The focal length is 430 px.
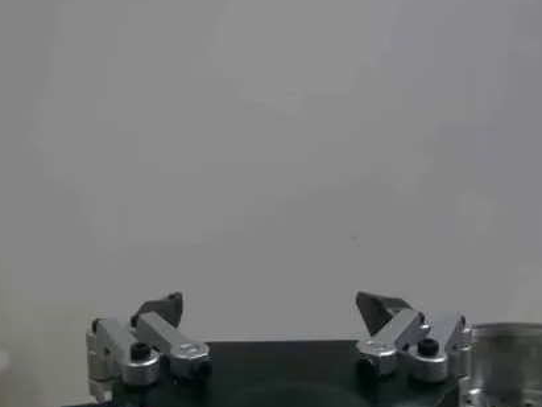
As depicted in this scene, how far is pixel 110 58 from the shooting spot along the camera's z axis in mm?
648

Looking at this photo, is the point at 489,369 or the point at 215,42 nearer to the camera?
the point at 489,369

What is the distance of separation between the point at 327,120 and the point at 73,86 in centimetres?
39.4

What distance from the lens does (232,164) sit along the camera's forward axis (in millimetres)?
651

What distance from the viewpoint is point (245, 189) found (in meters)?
0.652

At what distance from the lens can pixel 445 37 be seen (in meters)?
0.645

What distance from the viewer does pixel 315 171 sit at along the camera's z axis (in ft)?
2.137

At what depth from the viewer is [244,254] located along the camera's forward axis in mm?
655

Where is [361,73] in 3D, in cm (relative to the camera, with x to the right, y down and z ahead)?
(13.4, -19.3, 64.7)

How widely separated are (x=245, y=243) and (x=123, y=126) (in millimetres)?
259

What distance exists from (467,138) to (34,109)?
658 mm

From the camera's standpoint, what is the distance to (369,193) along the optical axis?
2.140 feet

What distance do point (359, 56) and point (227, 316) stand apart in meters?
0.436

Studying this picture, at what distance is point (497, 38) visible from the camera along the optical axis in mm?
645

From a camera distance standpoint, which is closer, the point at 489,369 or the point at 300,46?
the point at 489,369

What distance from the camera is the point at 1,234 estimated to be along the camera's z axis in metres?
0.656

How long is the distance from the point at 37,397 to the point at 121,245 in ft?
0.906

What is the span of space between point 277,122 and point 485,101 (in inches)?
12.10

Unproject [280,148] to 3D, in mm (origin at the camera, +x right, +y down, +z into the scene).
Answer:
(13, -82, 651)

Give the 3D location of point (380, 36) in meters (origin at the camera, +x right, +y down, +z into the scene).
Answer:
(0.161, -0.247, 0.646)

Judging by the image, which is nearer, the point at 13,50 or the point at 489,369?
the point at 489,369
